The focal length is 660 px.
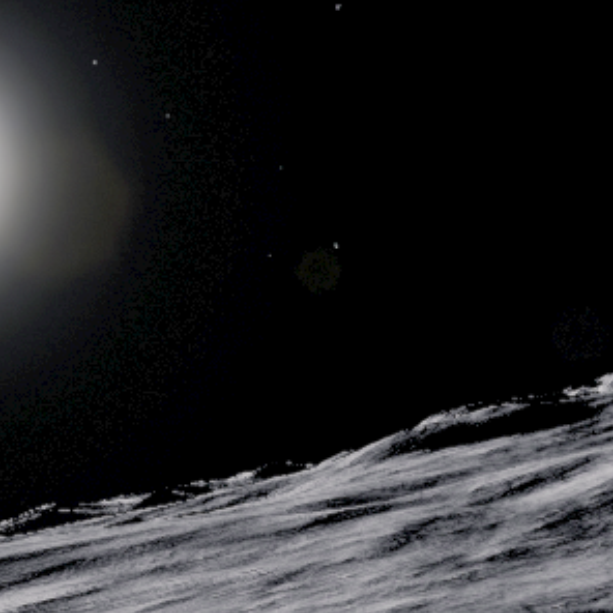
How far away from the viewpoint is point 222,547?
70565 mm

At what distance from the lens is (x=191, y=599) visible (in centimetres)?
4538

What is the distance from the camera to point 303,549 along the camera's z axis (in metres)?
57.6

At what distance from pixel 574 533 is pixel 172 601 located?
2700 cm

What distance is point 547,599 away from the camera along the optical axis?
2736 cm

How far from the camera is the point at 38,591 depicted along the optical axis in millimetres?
66863

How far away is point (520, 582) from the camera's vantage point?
31179mm

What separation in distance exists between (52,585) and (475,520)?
135 ft

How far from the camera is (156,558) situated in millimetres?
72619

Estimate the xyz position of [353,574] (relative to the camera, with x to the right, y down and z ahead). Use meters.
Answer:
(3.33, 17.03, 42.06)

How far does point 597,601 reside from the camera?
2567 centimetres

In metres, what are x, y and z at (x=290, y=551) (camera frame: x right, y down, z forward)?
(-0.69, 21.14, 58.06)

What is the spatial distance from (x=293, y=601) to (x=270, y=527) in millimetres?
42626

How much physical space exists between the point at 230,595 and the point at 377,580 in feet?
34.6

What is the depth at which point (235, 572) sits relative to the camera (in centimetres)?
5370

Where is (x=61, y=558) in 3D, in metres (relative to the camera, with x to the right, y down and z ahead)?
(-27.67, 30.02, 85.79)

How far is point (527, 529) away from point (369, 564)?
12.0 meters

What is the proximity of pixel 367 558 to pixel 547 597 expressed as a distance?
21.1 meters
